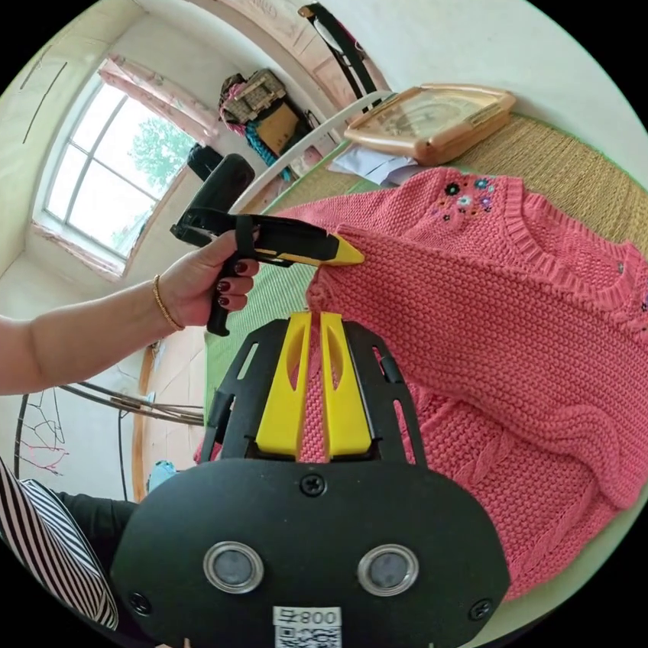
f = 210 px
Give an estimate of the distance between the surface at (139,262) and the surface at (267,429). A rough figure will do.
about 366 cm
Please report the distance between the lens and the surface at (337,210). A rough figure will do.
about 41 cm
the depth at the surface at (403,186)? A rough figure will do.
about 30 cm
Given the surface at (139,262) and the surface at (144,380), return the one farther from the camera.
the surface at (144,380)
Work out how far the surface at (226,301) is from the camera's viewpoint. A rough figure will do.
about 18 cm
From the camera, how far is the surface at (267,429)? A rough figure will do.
about 6 cm
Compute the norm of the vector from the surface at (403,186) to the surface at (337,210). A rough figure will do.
about 15 cm
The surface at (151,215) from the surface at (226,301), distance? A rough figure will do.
about 312 cm
